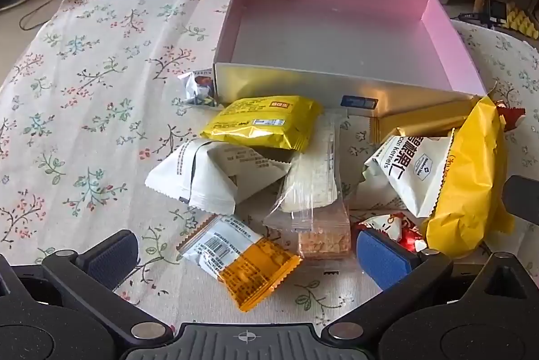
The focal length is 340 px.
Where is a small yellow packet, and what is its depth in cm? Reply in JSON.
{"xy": [279, 120], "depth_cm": 23.7}
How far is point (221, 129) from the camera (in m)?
0.25
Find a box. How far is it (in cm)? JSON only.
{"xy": [366, 47], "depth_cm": 35.4}
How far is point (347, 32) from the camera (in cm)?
36.7
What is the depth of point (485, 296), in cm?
6.1
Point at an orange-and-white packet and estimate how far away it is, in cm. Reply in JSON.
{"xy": [251, 265], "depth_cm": 20.9}
